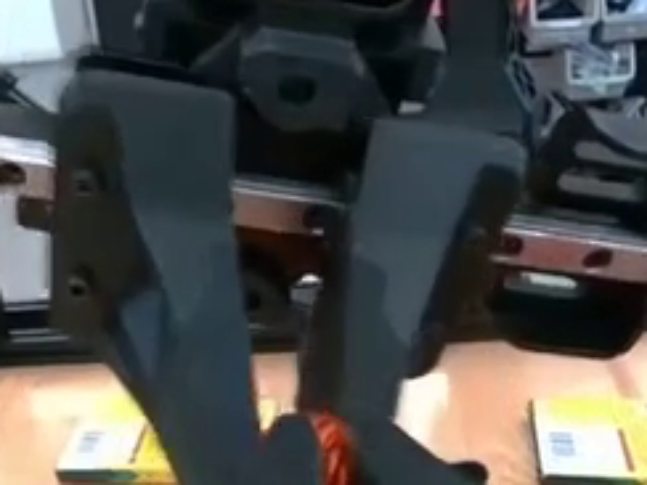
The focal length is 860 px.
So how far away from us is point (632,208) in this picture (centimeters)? About 18.2 centimeters
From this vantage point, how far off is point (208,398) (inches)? About 4.9 inches
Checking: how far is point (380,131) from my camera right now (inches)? About 6.1 inches
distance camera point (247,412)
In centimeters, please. About 12.5 centimeters
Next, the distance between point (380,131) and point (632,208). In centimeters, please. About 6.1 centimeters
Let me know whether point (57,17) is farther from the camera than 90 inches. Yes
